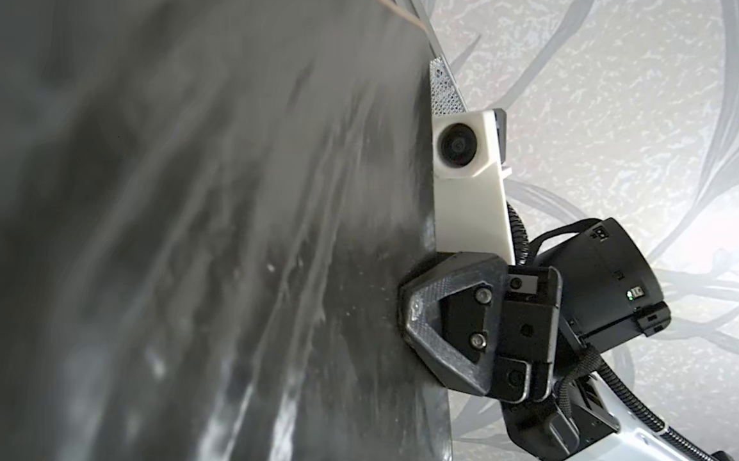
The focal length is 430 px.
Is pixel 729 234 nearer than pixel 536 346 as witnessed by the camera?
No

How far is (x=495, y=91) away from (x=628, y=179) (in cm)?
22.3

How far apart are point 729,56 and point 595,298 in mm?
535

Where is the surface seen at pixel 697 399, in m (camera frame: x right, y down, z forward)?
(0.510, 0.256, 0.755)

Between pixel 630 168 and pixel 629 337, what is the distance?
458 millimetres

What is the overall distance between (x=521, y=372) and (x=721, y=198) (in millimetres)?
626

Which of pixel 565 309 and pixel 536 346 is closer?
pixel 536 346

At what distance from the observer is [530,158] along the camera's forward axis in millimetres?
706

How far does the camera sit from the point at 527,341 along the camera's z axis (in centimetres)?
23.4

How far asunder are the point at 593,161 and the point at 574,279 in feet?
1.514

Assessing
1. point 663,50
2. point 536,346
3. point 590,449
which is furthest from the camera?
point 663,50

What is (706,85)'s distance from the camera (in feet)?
2.178

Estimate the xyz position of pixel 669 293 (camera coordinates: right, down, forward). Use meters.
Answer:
(0.440, 0.093, 0.724)

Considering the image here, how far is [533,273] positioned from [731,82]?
1.939ft

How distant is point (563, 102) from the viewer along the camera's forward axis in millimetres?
686

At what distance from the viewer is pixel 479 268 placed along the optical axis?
0.708ft

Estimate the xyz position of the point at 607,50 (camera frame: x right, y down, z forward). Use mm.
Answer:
(311, -222, 668)

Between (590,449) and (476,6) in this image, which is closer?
(590,449)

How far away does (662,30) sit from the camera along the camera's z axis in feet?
2.154

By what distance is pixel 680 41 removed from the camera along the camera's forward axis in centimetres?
65.6

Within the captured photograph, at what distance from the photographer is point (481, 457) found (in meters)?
0.823

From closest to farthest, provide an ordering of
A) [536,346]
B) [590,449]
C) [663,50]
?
[536,346], [590,449], [663,50]

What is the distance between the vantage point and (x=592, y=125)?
688 mm
